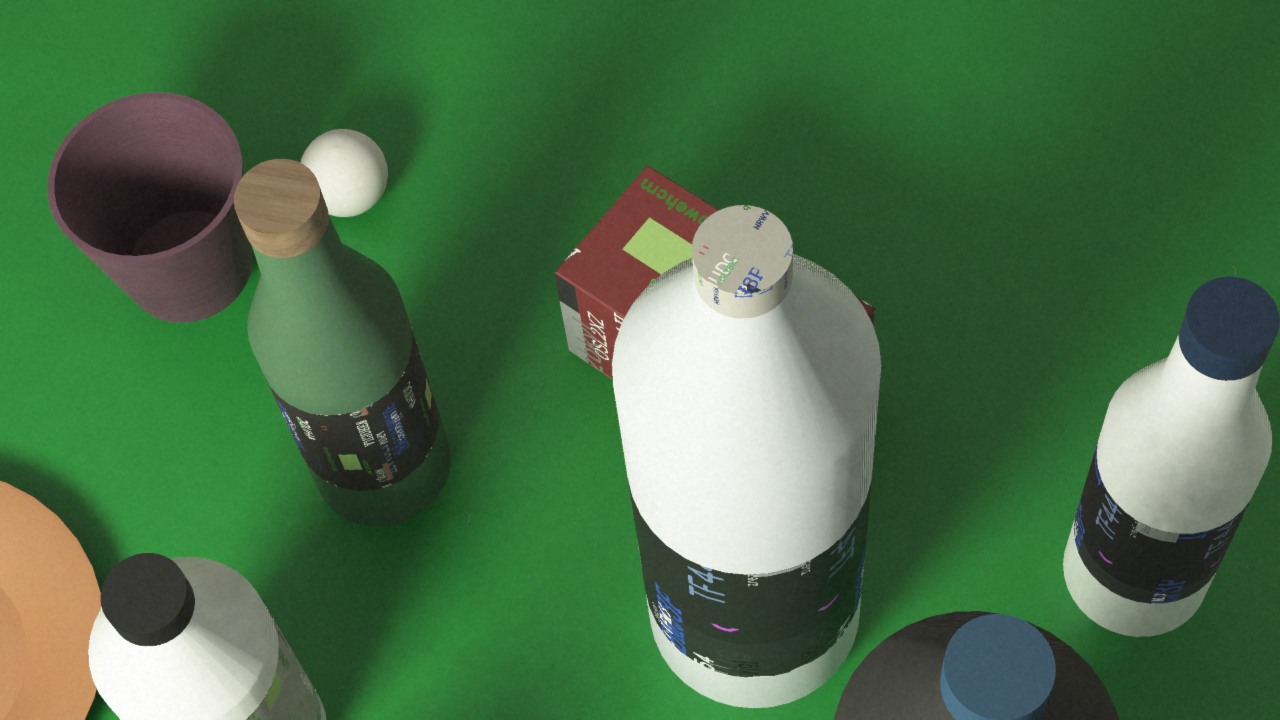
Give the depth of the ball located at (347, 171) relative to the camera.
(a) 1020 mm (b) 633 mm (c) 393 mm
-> a
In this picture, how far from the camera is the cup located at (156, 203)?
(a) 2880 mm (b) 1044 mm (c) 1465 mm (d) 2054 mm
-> b
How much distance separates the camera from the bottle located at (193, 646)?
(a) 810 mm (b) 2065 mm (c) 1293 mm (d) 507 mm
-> a
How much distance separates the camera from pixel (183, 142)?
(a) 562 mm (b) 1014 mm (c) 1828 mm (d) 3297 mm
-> b
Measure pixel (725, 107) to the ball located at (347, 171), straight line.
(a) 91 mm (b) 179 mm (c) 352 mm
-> b
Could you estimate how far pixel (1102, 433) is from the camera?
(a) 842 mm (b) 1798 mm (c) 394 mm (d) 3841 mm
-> a
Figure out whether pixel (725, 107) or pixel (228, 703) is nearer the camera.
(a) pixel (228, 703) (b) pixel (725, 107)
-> a
